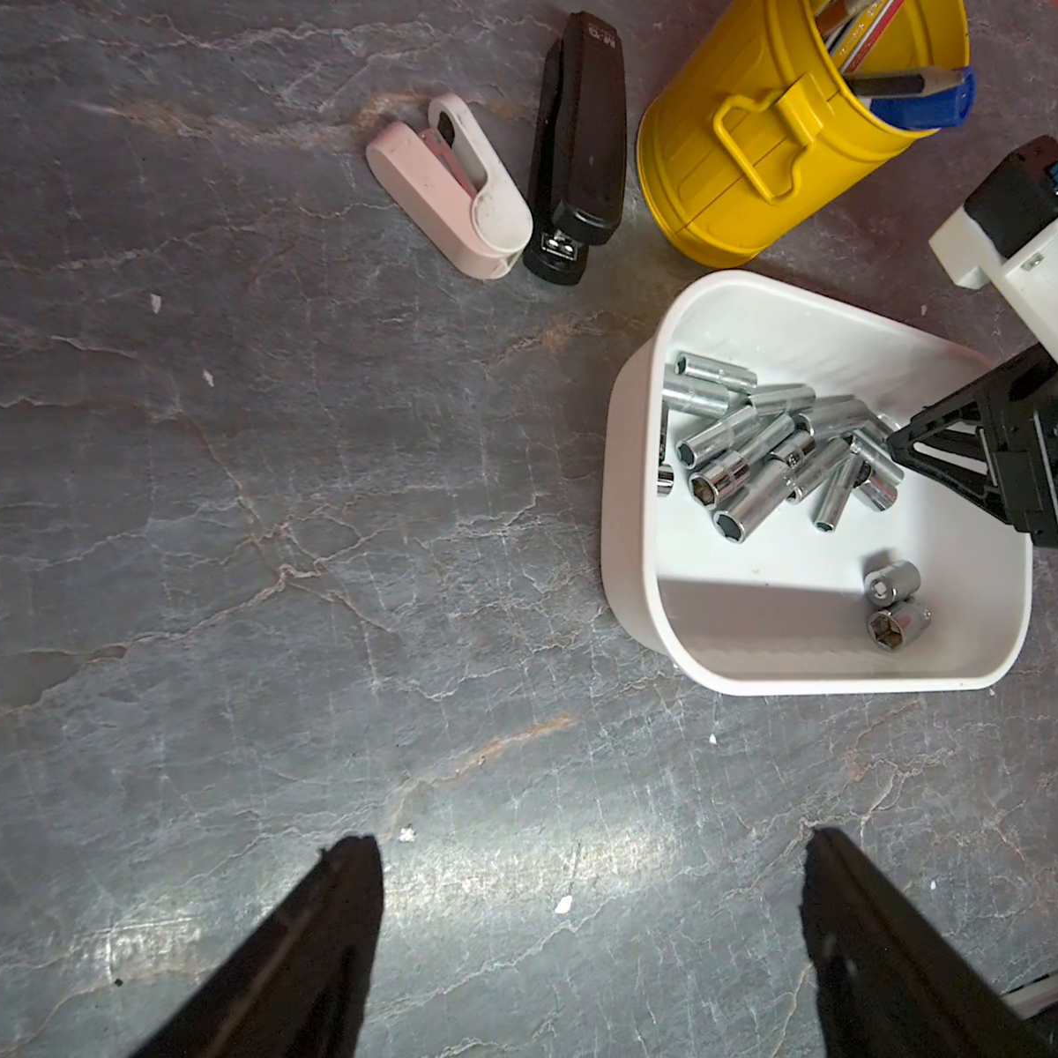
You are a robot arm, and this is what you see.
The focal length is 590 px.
Is the small pink stapler at column 440, row 170 more than 9.8 cm in width?
Answer: no
Distance from the black stapler at column 575, row 196 to the yellow cup at column 757, row 137 in centimeters?
Answer: 8.0
closer to camera: the white storage box or the small pink stapler at column 440, row 170?
Answer: small pink stapler
